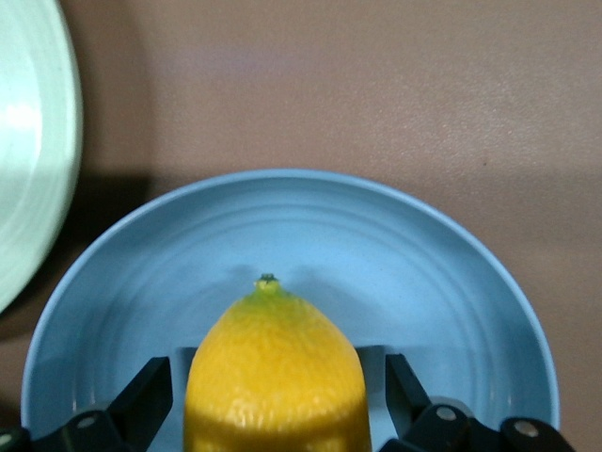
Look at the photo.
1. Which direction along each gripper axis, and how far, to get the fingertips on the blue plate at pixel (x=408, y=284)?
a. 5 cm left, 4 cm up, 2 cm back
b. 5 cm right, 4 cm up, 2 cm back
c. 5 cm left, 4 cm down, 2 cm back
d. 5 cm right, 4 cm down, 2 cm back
b
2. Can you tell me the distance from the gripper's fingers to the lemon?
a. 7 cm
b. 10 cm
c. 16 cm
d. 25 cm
a
